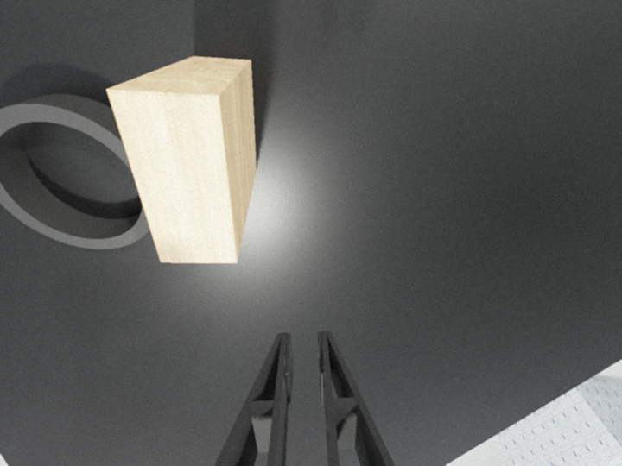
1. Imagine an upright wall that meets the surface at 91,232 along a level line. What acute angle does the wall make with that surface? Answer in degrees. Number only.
0
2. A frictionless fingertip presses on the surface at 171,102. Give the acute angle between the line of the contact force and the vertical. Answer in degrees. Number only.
0
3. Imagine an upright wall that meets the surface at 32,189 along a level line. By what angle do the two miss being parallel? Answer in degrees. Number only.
0
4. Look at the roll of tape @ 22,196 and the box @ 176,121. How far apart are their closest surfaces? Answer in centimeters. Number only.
2.8
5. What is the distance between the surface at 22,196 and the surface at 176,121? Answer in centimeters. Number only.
16.7
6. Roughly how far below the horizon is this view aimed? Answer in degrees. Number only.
54
